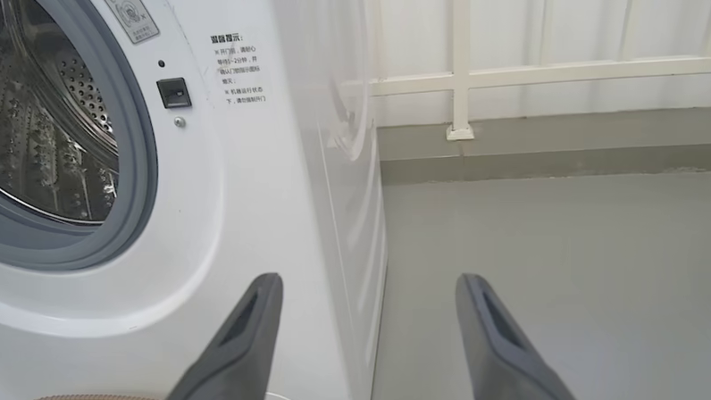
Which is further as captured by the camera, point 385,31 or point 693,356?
point 385,31

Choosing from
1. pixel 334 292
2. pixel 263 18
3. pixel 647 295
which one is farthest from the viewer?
pixel 647 295

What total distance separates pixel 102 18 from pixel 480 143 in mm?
1012

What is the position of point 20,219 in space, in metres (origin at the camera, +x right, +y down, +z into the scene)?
(-0.378, 0.022, 0.488)

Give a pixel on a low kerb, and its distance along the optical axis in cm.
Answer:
(632, 136), 113.0 cm

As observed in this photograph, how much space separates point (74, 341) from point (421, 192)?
0.834 m

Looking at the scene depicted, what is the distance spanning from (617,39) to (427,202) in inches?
23.89

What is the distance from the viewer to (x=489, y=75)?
1.104 meters

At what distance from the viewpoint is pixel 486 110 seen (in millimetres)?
1280

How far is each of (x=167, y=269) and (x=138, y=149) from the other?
0.128 m

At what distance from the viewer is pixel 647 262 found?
0.797m

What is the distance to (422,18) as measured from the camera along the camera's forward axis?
1.101 metres

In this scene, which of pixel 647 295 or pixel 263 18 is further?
pixel 647 295

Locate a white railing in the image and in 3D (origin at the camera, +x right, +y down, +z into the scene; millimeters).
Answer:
[588, 70], at (559, -311, 1069)

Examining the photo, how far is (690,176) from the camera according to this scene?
1.050m

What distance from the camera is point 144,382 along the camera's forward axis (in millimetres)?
502

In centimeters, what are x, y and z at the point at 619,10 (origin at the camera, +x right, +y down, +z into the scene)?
(62.2, -44.8, 104.4)

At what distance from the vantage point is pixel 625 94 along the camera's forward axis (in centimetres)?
121.3

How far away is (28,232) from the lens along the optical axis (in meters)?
0.470
